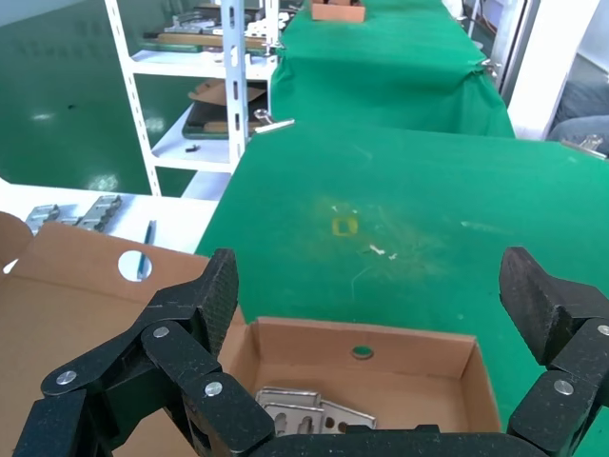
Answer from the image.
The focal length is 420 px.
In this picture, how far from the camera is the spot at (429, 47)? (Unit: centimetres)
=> Approximately 119.6 centimetres
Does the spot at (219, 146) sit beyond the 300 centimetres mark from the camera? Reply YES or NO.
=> NO
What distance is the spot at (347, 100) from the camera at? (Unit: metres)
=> Approximately 1.176 metres
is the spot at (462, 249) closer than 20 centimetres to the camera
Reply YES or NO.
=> NO
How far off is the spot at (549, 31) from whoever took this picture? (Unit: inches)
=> Approximately 56.4 inches
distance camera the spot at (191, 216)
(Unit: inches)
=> Approximately 27.9 inches
